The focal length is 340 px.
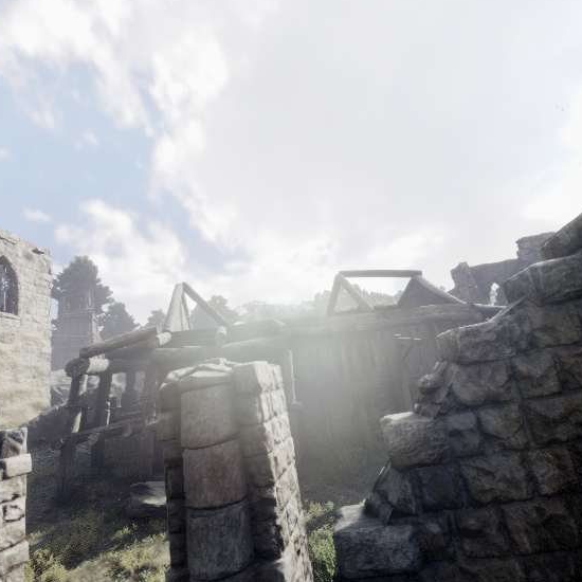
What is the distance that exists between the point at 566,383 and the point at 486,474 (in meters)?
1.29

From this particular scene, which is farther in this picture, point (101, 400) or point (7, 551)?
point (101, 400)

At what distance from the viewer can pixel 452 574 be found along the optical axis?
337 centimetres

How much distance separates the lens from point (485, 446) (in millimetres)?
3581

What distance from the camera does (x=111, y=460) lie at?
13.1 meters

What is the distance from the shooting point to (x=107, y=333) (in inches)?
2110

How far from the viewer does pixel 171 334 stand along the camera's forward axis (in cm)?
1356

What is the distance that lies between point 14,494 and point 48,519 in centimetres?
520

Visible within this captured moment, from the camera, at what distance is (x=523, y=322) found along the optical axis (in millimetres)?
3794

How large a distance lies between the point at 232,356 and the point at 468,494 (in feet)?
29.2

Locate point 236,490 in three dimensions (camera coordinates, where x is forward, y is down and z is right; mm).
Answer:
(3571, 2141, -585)

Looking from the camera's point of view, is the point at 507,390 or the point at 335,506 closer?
the point at 507,390

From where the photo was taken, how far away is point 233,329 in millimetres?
14021

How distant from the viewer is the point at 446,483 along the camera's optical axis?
357 cm

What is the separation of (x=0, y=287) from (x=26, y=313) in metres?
32.7

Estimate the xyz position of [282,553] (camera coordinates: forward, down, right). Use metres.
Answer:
(3.53, 2.79, -0.10)

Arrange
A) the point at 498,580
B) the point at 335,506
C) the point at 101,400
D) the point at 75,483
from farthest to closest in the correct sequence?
the point at 101,400 > the point at 75,483 > the point at 335,506 > the point at 498,580

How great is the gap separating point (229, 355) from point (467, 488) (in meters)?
8.90

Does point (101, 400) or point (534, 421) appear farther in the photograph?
point (101, 400)

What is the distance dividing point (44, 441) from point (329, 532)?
8.66 meters

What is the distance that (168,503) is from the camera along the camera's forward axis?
12.6 ft

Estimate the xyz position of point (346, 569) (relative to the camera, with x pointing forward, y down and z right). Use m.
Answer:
(3.51, 2.95, 0.58)

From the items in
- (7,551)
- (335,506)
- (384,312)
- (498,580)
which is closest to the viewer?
(498,580)
